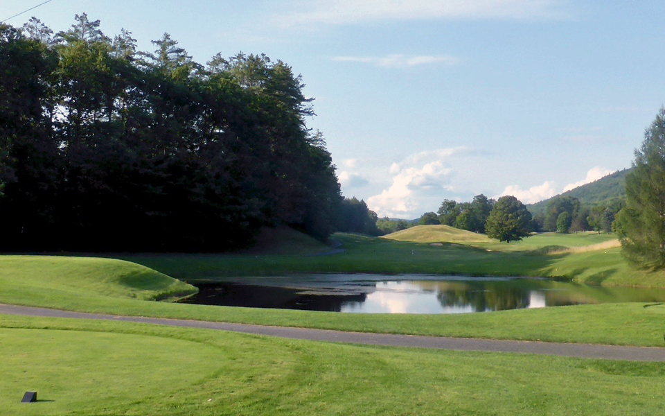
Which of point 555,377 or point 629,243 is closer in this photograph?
point 555,377

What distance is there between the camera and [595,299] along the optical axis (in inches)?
1153

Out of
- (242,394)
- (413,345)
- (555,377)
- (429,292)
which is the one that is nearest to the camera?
(242,394)

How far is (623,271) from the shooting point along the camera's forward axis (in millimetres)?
37875

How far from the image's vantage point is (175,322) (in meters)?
16.3

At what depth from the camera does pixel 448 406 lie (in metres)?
7.16

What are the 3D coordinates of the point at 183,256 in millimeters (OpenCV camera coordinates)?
(-11777, 3798, 47094)

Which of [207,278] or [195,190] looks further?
[195,190]

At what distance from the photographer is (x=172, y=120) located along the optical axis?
50.0m

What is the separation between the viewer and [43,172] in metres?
41.5

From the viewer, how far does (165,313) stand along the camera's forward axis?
17.7 metres

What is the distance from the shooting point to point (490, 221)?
77062 mm

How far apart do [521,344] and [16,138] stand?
127 feet

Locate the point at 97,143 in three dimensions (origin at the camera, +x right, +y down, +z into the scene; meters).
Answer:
(-17.93, -4.94, 45.50)

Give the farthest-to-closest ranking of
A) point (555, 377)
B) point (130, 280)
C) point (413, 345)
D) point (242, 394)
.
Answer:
point (130, 280)
point (413, 345)
point (555, 377)
point (242, 394)

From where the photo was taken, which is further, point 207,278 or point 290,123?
point 290,123

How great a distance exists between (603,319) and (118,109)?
4470cm

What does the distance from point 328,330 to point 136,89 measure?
4101 centimetres

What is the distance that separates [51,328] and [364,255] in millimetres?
45868

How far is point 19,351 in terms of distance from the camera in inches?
348

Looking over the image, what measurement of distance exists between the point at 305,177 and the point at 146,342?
200ft

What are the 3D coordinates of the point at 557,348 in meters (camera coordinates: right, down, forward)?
(5.16, 3.21, 13.67)

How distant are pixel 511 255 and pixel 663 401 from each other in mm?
46870
